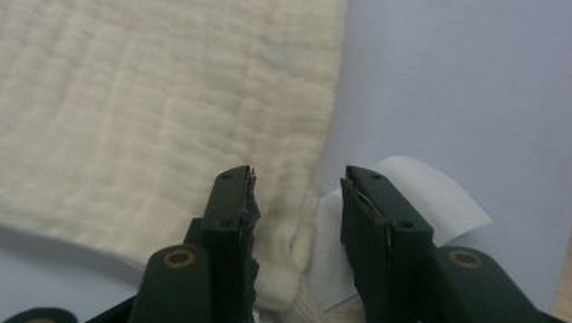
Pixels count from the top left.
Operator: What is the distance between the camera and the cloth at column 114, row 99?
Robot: around 12.3 centimetres
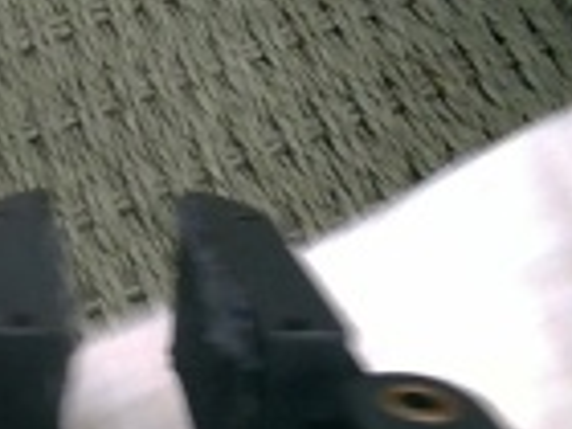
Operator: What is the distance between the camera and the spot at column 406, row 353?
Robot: around 18.5 centimetres
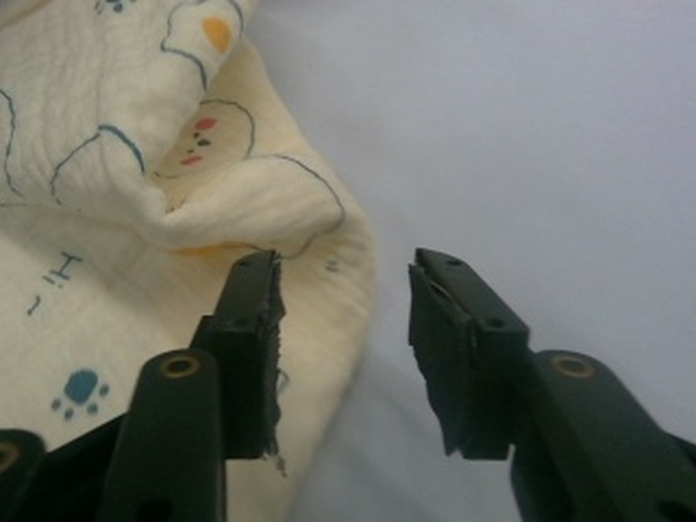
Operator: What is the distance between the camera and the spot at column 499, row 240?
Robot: around 15.7 centimetres
